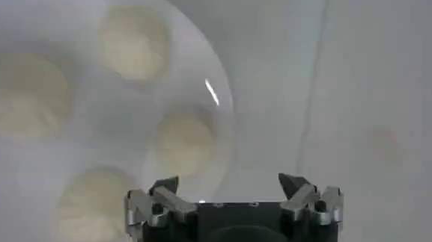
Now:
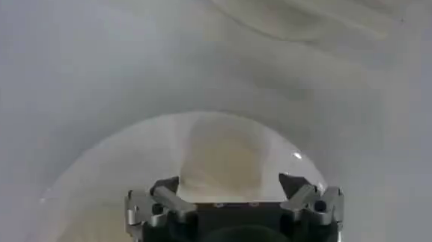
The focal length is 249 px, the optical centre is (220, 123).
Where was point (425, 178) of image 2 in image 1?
[290, 76]
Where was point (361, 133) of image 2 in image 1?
[247, 35]
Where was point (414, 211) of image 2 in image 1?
[283, 99]
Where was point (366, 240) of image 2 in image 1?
[251, 116]
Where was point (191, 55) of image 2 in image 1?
out of view
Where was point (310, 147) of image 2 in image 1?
[208, 38]
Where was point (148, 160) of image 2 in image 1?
[65, 20]
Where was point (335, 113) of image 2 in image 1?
[227, 16]
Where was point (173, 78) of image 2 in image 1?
out of view
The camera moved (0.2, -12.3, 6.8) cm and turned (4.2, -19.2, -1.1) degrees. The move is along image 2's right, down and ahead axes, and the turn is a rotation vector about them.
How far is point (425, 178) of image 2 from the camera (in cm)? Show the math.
Match in image 1: (290, 76)
Lens distortion: small
Corrected for the turn = (290, 76) rotated by (-4.2, 19.2, 1.1) degrees = (393, 91)
Disparity in y = 91 - 178 = -87 px
Pixels from centre = 91 - 123 = -32 px
Depth = (focal length * move down - pixels from centre * move ahead) / disparity = (249 * (-12.3) - (-32) * 6.8) / (-87) = (-3062.7 - (-217.6)) / (-87) = -2845.1 / (-87) = 32.7 cm
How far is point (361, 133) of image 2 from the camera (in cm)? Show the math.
Match in image 1: (247, 35)
Lens distortion: small
Corrected for the turn = (247, 35) rotated by (-4.2, 19.2, 1.1) degrees = (338, 49)
Disparity in y = 49 - 133 = -84 px
Pixels from centre = 49 - 123 = -74 px
Depth = (focal length * move down - pixels from centre * move ahead) / disparity = (249 * (-12.3) - (-74) * 6.8) / (-84) = (-3062.7 - (-503.2)) / (-84) = -2559.5 / (-84) = 30.5 cm
